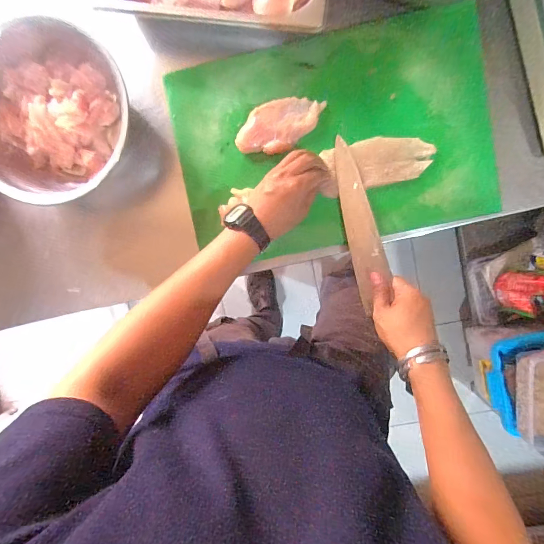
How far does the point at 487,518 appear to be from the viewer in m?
0.36

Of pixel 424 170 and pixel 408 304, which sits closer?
pixel 408 304

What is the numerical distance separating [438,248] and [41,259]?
1250mm

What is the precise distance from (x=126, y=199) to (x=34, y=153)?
0.455 ft

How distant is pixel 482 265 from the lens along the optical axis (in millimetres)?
1165

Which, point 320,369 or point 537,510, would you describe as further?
point 537,510

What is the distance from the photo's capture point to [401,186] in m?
0.51

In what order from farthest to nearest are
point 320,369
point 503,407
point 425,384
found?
point 503,407 → point 320,369 → point 425,384

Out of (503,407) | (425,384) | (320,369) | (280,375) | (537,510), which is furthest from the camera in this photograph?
(537,510)

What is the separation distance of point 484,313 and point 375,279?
875 mm

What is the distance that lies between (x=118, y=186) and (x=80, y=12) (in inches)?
23.60

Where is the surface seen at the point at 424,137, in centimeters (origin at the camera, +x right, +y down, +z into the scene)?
(22.1, -19.5, 50.6)

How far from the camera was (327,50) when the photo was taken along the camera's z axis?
0.50m

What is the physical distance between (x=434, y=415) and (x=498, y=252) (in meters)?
0.93

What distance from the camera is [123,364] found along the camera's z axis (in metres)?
0.34

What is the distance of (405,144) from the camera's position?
0.50m

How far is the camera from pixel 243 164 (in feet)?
1.73

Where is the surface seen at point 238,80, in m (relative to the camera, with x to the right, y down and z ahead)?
(-0.050, -0.282, 0.514)

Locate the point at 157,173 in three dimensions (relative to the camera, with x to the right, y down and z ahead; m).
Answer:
(-0.191, -0.164, 0.581)

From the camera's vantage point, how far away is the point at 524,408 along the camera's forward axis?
955 mm

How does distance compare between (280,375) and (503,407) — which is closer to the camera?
(280,375)

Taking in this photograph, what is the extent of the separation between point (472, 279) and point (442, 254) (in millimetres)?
164

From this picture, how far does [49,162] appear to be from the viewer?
1.758 ft
